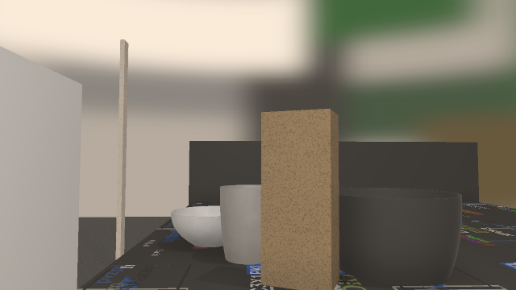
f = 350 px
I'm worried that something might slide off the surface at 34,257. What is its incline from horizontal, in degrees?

90

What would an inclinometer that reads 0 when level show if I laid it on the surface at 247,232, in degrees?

85

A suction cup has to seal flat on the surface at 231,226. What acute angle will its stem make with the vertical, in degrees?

85

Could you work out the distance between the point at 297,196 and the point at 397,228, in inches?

3.9

